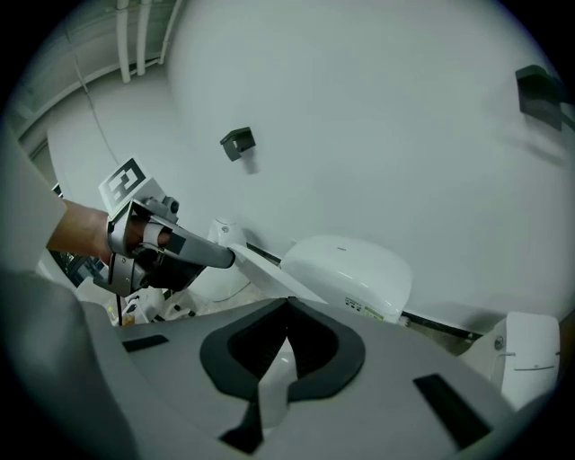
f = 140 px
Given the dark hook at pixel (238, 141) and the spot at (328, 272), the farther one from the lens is the dark hook at pixel (238, 141).
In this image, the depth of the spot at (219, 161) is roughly 918 mm.
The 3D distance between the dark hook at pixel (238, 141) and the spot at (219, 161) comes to 463 mm.
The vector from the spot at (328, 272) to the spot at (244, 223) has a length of 1122 mm.
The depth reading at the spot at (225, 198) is 1247 mm.
